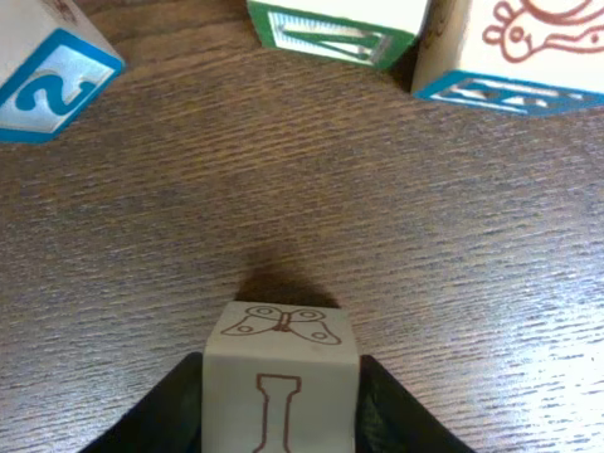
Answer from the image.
<question>Which sits closer to the camera, the spot at pixel (6, 256) or the pale cube seen at (282, 366), in this frame?</question>
<answer>the pale cube seen at (282, 366)</answer>
<question>How much is the distance from the spot at pixel (29, 318) to the spot at pixel (365, 121)?</question>
<answer>around 10.8 cm</answer>
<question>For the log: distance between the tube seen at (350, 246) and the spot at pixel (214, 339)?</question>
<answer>not found</answer>
